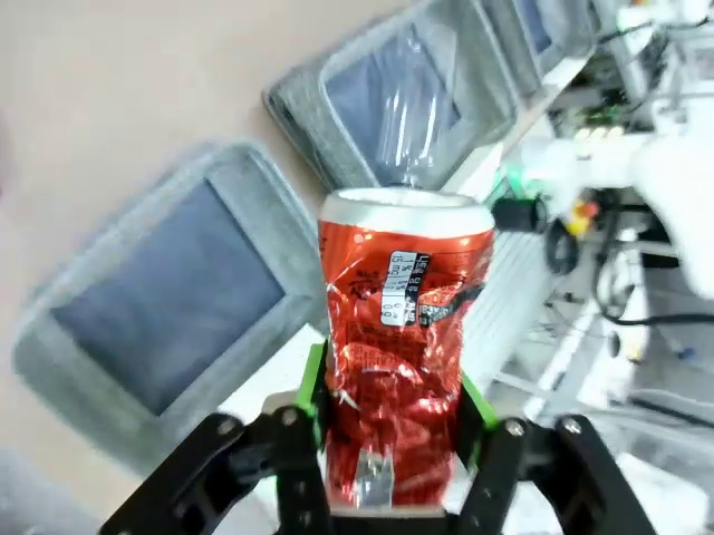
**Tell me the distance between the camera and the crumpled red can seen at x=403, y=336. No need to be exact.**
11 cm.

**Looking at this photo, what's the depth of point x=536, y=357? No need to be exact.**
94 cm.

**What's the depth of point x=231, y=305 in this frame? No need to be exact.**
42 cm.

**What's the range from the camera to point x=411, y=465? No need to be exact.**
12 cm.

**Compare point x=555, y=110 with point x=349, y=140: which one is closer to the camera?**
Point x=349, y=140.

**How far away from the viewer does point x=38, y=386 sit? No need to be exact.**
24 cm.

**What's the depth of point x=161, y=249 in this frame? No need to be exact.**
37 cm.

